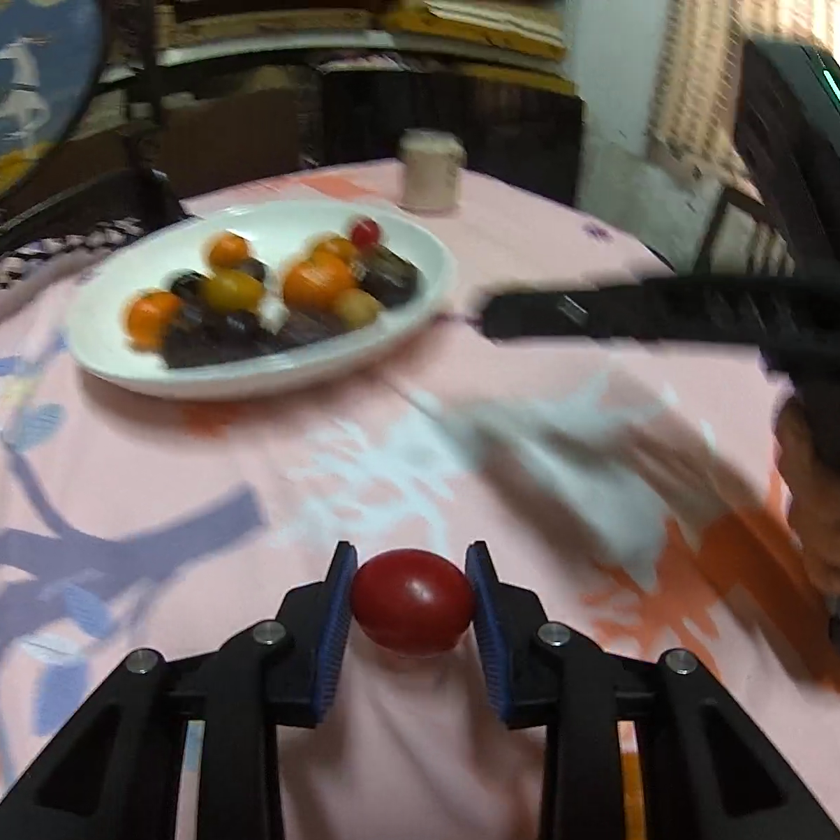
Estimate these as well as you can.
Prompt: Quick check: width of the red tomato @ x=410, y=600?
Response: 33 mm

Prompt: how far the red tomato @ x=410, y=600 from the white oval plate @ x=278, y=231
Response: 336 mm

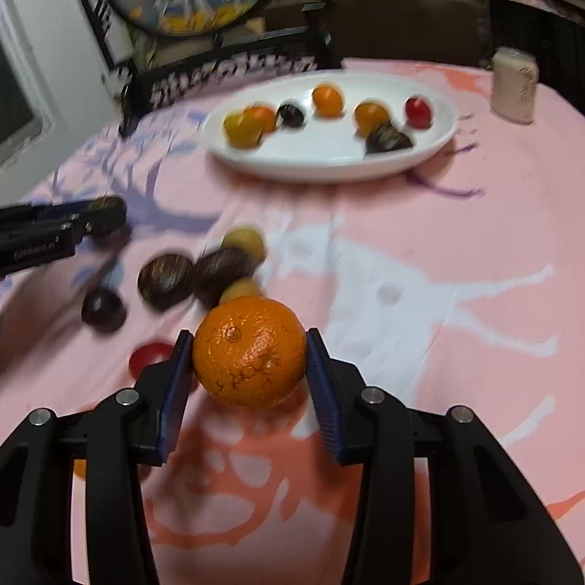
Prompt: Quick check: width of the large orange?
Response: 42 mm

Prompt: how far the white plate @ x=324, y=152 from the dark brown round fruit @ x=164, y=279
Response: 179 mm

